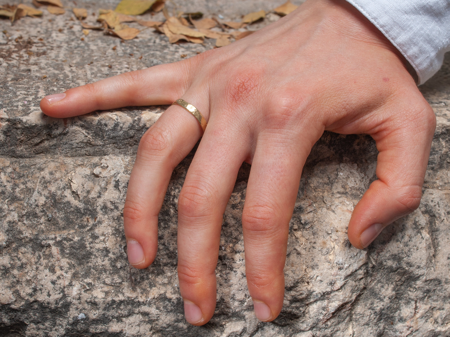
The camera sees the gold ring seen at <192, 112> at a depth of 232 millimetres.
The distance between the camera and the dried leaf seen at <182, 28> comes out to 325 millimetres.
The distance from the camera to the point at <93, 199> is 240 millimetres.
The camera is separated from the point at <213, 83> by 236 millimetres.
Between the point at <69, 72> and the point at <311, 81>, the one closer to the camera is the point at <311, 81>.
